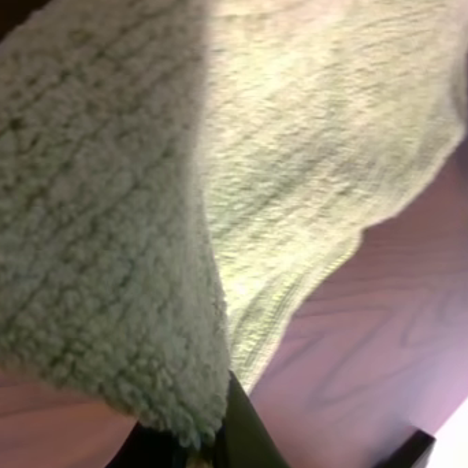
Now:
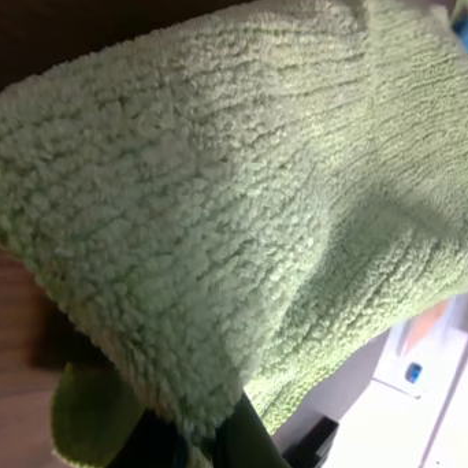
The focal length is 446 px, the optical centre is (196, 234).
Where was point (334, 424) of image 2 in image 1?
[429, 439]
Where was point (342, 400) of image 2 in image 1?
[438, 408]
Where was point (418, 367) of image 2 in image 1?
out of view
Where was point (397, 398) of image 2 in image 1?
out of view
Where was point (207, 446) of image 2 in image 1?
on the gripper
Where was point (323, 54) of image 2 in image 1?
out of view
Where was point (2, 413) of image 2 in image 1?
[15, 433]
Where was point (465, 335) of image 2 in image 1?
out of view
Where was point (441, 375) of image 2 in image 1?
out of view
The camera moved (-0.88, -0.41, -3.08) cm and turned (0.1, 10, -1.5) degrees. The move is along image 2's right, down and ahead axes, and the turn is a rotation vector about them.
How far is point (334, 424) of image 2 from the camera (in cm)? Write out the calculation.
Match in image 1: (429, 439)
Lens distortion: small
Corrected for the turn = (429, 439) rotated by (-0.1, -10, 1.5) degrees = (333, 430)
Parallax in y = 430 − 424 = 6 px, too small to triangulate
Estimated depth ≈ 62.7 cm
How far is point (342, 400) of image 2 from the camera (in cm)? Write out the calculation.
Match in image 1: (438, 408)
Lens distortion: small
Corrected for the turn = (438, 408) rotated by (-0.1, -10, 1.5) degrees = (341, 401)
Parallax in x = 341 − 342 = -1 px, too small to triangulate
Estimated depth ≈ 71.7 cm
